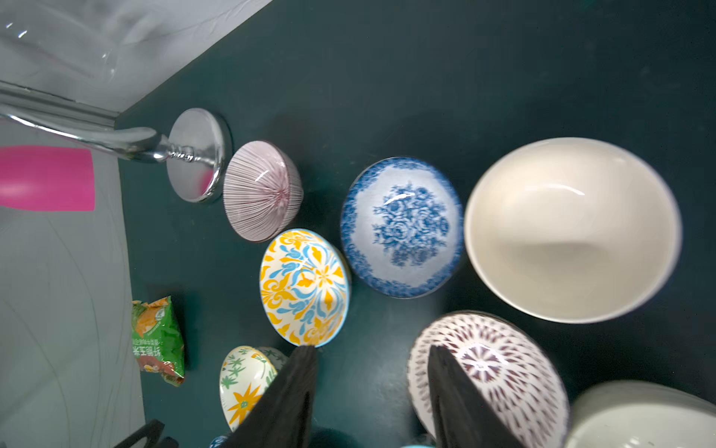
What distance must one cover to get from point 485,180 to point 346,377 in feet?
0.883

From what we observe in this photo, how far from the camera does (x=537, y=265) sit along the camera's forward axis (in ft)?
0.660

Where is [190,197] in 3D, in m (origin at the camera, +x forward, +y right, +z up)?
(0.412, -0.280, 0.036)

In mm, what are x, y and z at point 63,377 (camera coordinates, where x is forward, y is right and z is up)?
(489, -579, -284)

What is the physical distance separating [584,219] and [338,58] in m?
0.301

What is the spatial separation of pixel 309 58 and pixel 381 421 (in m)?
0.431

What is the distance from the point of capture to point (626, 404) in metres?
0.161

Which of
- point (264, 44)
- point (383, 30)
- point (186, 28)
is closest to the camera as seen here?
point (383, 30)

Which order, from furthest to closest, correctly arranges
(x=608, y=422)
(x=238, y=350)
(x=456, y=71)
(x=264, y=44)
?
(x=264, y=44) → (x=238, y=350) → (x=456, y=71) → (x=608, y=422)

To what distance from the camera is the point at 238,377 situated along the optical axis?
342mm

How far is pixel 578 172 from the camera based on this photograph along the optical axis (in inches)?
6.51

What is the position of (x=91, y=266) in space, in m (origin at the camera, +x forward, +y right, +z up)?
(0.535, -0.574, -0.091)

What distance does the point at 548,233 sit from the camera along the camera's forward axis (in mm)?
201

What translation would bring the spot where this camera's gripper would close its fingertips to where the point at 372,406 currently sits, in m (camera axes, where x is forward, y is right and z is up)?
(0.201, 0.014, -0.154)

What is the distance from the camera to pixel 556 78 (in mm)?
218

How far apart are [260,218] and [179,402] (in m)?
0.411

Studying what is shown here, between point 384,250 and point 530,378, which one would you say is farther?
point 384,250

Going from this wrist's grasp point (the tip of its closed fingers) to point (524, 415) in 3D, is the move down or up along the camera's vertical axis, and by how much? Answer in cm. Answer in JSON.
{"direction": "down", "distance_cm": 9.2}

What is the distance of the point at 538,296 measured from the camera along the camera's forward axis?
7.05 inches

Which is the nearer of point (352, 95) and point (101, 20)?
point (352, 95)

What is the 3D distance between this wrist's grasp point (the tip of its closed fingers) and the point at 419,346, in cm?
14.1

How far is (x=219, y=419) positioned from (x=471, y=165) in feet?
1.729

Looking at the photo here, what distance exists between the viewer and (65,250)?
0.506 meters

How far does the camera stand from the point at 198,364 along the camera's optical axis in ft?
1.450

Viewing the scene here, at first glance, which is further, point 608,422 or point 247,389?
point 247,389

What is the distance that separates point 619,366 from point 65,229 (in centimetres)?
86.8

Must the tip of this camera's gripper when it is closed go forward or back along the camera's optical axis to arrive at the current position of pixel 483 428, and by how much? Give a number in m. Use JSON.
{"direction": "back", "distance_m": 0.036}
